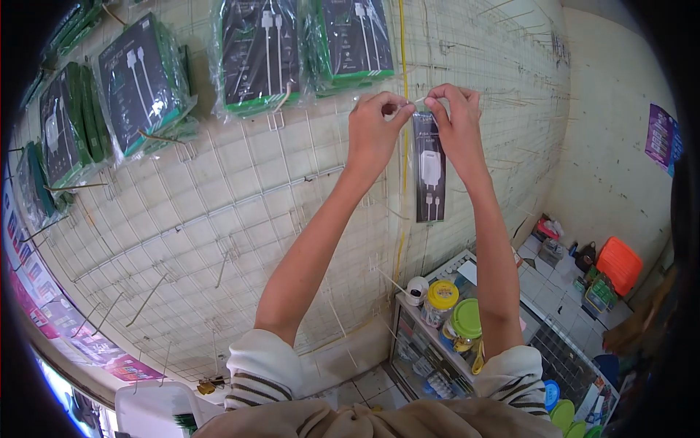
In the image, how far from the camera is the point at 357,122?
0.240 m

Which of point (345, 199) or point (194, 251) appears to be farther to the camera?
point (194, 251)

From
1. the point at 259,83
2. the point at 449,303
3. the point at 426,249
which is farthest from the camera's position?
the point at 426,249

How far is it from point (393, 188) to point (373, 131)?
1.199 ft

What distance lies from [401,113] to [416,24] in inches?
14.18

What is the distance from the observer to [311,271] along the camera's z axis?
0.244m

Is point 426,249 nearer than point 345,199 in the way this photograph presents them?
No

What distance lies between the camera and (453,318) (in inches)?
21.13

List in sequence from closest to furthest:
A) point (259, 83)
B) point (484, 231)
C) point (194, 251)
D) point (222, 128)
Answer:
point (259, 83), point (484, 231), point (222, 128), point (194, 251)

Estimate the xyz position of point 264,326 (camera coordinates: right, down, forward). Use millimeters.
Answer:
(-100, 139, 229)

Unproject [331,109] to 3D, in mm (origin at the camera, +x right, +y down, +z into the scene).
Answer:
(-33, -205, 419)

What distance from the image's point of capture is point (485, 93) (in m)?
0.577

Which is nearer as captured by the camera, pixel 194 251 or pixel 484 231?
pixel 484 231

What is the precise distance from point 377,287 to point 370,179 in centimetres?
67.5

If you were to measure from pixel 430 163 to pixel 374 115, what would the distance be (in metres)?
0.108

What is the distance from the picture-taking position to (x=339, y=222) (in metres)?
0.240

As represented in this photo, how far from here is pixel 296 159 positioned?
0.435 m

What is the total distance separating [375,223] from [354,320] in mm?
484

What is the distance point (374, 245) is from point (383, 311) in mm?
402

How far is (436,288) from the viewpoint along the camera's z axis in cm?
60.5

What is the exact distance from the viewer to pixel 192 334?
0.480 metres

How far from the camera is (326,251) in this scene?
248mm

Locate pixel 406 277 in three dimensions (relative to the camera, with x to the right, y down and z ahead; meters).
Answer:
(0.241, 0.271, 0.872)
